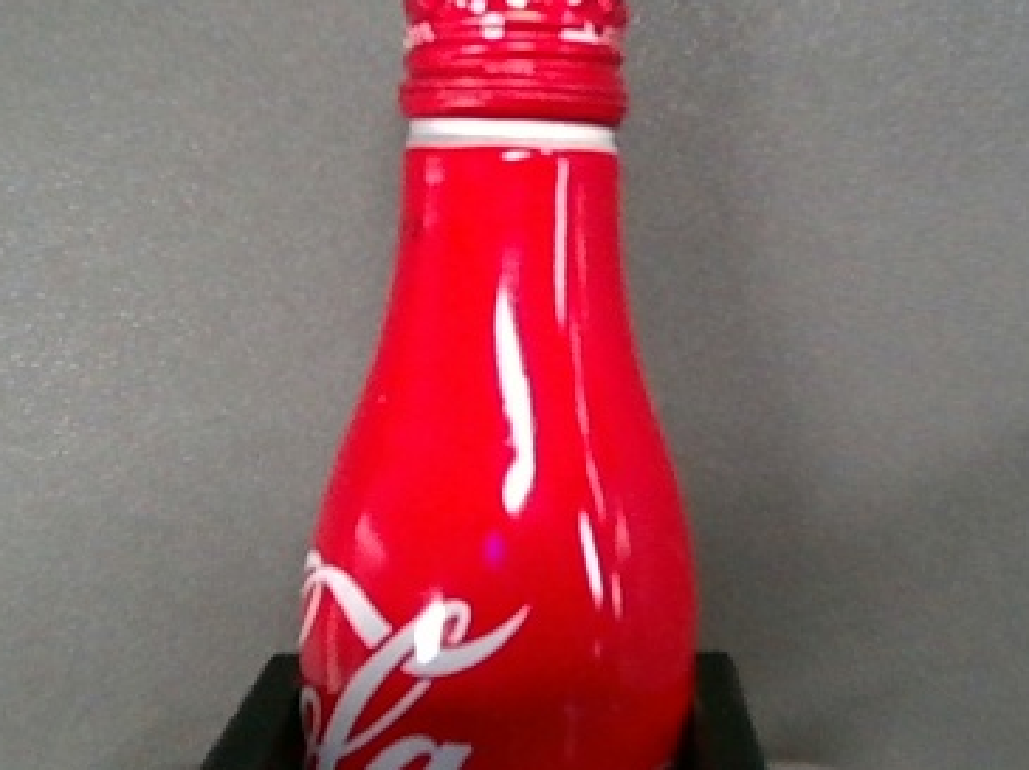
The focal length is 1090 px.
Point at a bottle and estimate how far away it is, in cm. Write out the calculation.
Location: (500, 607)
Edges: (328, 489), (675, 489)
Apparent size = 675 - 328 = 347 px
Real size ≈ 4.0 cm
Distance = focal length × real size / apparent size = 1090 × 4.0 / 347 = 12.6 cm
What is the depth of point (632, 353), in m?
0.129
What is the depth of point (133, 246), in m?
0.169
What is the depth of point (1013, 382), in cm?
16.3
